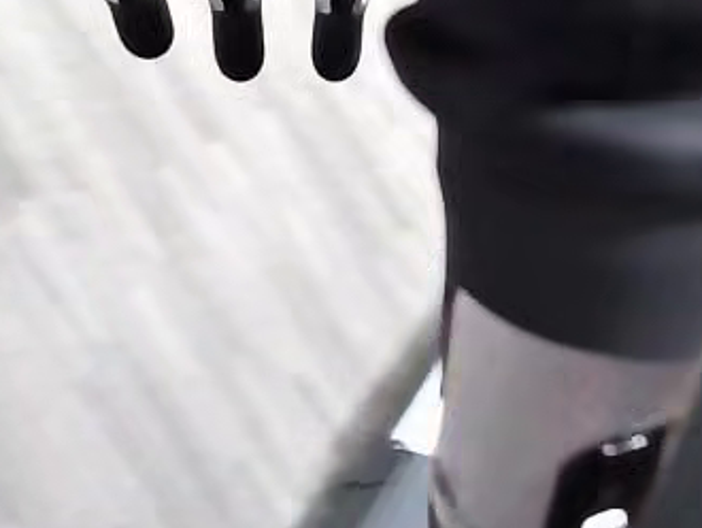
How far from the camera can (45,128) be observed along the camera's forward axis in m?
0.704

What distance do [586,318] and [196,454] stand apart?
0.687 meters

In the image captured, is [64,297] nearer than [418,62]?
No

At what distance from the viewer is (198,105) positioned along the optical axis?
35.38 inches

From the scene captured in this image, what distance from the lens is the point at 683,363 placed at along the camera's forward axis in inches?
3.67

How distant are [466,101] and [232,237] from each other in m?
0.809

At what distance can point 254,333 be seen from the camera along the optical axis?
0.837m

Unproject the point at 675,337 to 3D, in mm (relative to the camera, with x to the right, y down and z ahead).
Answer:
(43, 9, 89)

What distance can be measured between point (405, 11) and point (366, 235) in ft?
3.343

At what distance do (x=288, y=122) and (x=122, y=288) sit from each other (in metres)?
0.444

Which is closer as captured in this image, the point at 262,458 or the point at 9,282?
the point at 9,282

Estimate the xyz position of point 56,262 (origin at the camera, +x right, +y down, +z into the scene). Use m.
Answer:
(-0.308, -0.001, 0.665)

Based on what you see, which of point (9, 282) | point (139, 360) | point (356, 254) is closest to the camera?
point (9, 282)

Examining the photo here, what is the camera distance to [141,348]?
0.707m

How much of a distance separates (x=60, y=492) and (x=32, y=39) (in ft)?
1.644

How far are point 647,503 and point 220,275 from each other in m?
0.733

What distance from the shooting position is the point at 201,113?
0.897 meters

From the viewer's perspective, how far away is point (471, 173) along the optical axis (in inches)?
3.23

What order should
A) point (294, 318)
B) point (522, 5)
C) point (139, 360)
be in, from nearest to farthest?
point (522, 5) < point (139, 360) < point (294, 318)

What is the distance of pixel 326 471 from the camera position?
0.848 m

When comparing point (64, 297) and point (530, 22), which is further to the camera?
point (64, 297)

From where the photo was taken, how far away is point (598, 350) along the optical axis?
0.092 meters

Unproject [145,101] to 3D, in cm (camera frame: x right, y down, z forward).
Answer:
(-26.9, -21.4, 82.9)
